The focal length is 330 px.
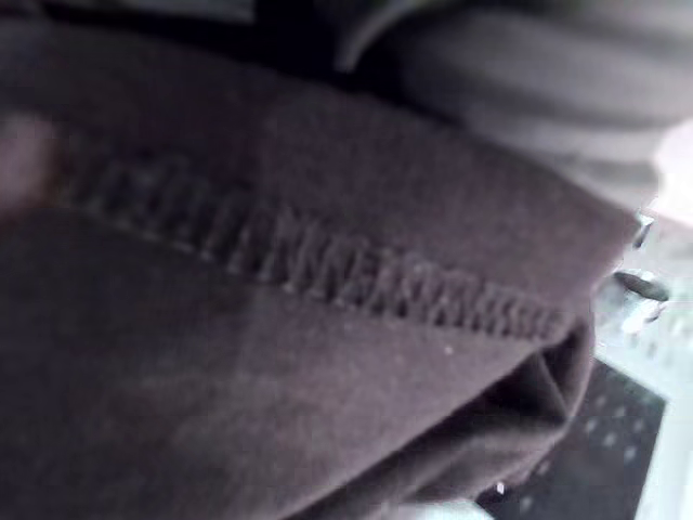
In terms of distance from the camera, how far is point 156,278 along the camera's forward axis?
42 millimetres

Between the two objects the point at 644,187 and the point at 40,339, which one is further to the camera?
the point at 644,187

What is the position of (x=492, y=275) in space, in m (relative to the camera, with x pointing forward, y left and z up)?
(0.052, -0.022, -0.001)

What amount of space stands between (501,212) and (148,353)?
2.08 inches

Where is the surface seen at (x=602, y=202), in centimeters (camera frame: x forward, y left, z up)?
(5.4, -4.1, 1.1)

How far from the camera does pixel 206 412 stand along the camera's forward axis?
45 mm

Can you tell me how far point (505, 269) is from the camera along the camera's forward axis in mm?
53

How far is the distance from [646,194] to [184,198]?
0.080 meters

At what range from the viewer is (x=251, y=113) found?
0.138 feet

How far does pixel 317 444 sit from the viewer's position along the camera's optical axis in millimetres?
51

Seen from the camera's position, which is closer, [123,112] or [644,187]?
[123,112]

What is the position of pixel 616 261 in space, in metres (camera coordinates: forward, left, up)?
(0.060, -0.048, 0.001)

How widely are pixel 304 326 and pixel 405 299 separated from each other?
0.015 m

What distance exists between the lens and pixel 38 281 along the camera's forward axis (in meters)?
0.039

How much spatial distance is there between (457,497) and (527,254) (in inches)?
2.60

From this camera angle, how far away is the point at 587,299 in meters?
0.060

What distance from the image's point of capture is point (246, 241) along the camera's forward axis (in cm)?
4.2

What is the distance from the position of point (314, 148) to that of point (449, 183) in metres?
0.020

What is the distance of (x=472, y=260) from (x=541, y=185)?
0.015 m

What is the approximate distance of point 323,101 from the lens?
0.043 meters
